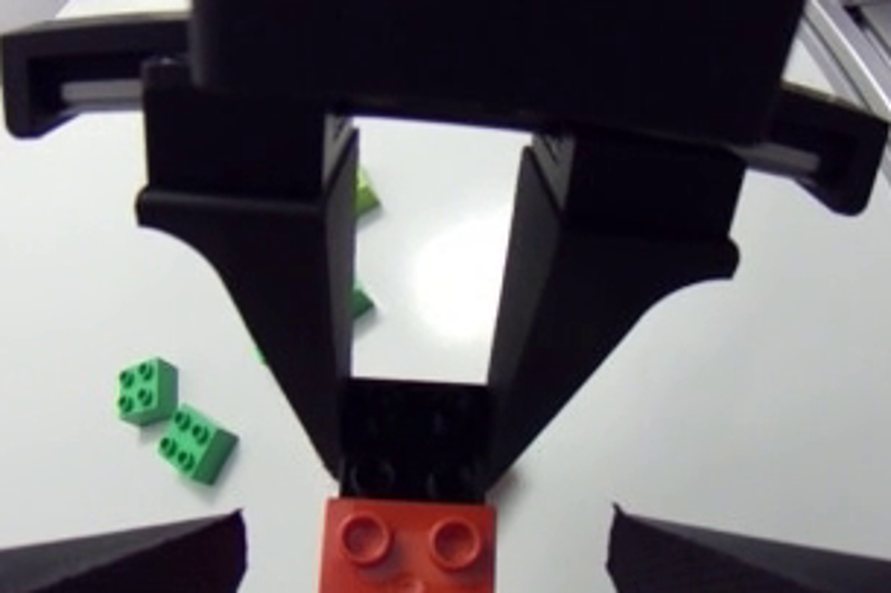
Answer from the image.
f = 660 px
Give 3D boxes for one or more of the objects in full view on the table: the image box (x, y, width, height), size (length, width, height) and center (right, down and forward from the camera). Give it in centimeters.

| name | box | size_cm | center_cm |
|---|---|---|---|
| green toy brick | [158, 406, 79, 79] | [3.2, 3.1, 2.2] | [-12.9, 7.7, 32.7] |
| green toy brick | [117, 356, 61, 70] | [3.4, 3.2, 2.2] | [-17.0, 5.5, 35.4] |

